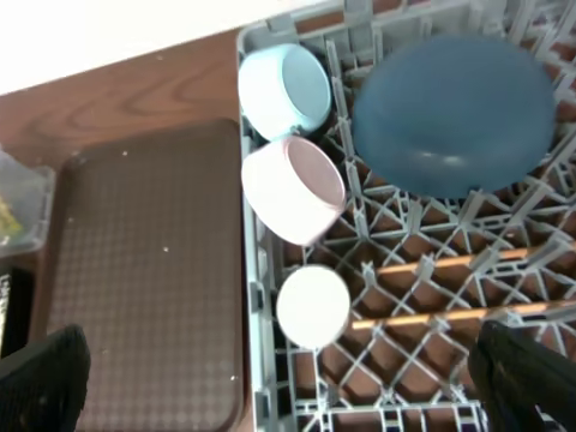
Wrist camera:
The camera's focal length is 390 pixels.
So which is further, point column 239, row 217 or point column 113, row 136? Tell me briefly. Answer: Point column 113, row 136, I'd say.
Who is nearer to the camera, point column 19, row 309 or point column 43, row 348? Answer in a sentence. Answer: Point column 43, row 348 is in front.
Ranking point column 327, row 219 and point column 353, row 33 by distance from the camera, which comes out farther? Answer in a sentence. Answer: Point column 353, row 33 is farther.
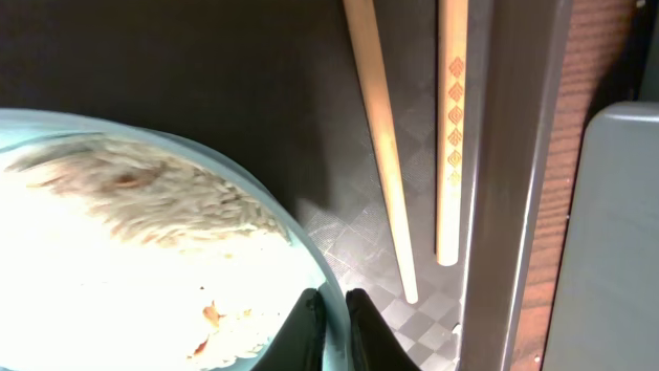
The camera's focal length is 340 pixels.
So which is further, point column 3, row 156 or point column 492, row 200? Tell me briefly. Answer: Point column 492, row 200, I'd say.
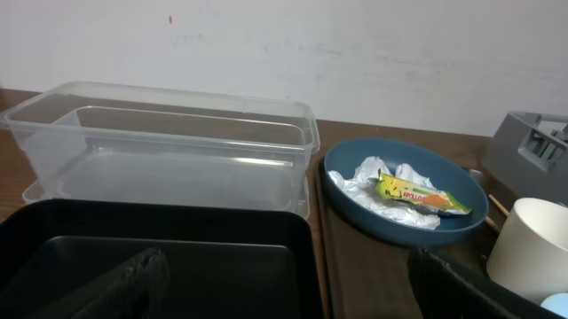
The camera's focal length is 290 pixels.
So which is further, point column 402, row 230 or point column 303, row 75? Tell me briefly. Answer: Point column 303, row 75, I'd say.
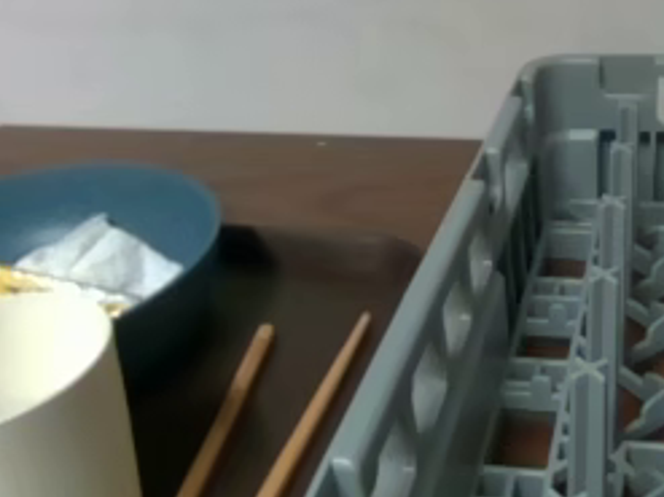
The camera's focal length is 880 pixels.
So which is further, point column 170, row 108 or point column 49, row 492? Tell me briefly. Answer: Point column 170, row 108, I'd say.
